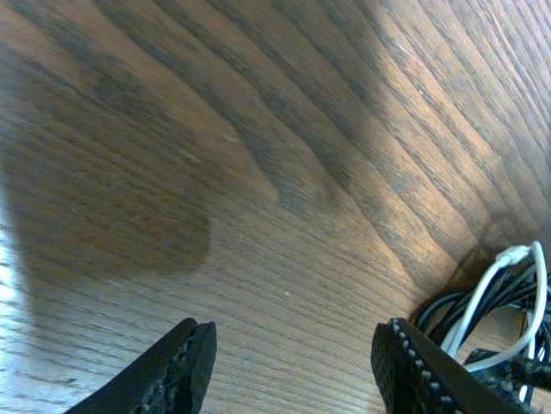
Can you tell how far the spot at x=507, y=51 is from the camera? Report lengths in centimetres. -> approximately 15 cm
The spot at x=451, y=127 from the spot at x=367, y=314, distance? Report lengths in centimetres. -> approximately 8 cm
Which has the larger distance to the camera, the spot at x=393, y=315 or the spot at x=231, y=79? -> the spot at x=393, y=315
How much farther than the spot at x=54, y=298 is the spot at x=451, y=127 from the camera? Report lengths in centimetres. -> approximately 5 cm
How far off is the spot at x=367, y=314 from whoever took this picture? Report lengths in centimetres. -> approximately 15 cm
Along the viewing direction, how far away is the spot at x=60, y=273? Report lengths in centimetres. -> approximately 10 cm
